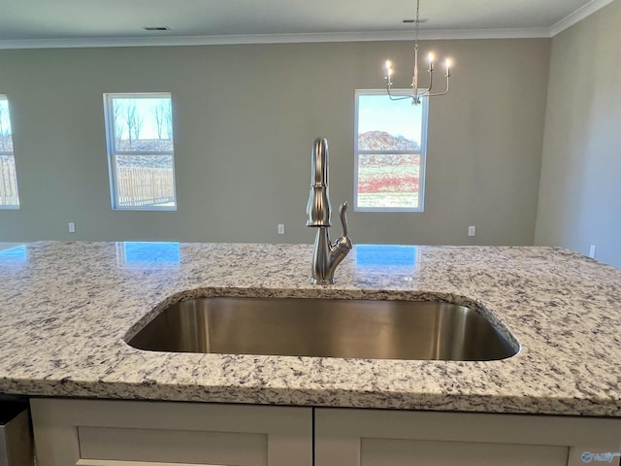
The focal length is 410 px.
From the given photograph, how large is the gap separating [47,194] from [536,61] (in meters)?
5.99

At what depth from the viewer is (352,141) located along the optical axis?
15.6ft

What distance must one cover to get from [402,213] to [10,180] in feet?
16.3

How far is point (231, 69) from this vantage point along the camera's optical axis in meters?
4.75

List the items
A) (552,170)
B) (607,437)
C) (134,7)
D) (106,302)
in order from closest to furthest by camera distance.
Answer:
1. (607,437)
2. (106,302)
3. (134,7)
4. (552,170)

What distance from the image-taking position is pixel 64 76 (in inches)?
192

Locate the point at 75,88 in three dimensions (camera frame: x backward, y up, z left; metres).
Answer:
(-4.91, 1.73, 2.83)

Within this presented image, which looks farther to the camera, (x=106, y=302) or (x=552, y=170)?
(x=552, y=170)

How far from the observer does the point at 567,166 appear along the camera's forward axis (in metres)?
4.12

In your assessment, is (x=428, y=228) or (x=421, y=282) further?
(x=428, y=228)

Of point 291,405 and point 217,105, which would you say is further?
point 217,105

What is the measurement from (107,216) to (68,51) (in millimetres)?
1981

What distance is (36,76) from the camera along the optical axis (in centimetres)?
491

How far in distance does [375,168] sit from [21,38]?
4372 millimetres

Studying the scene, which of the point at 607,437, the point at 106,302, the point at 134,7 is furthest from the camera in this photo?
the point at 134,7

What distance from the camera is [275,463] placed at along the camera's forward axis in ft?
2.12

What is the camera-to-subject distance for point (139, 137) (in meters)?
5.05

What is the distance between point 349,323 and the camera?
107cm

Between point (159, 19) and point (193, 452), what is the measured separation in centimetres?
441

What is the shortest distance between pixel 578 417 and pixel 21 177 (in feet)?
20.2

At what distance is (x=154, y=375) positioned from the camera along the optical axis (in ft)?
2.09

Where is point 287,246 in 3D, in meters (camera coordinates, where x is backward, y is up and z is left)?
(-1.60, -0.05, 0.09)

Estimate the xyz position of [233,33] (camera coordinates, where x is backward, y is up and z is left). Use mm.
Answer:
(-4551, 2223, 860)
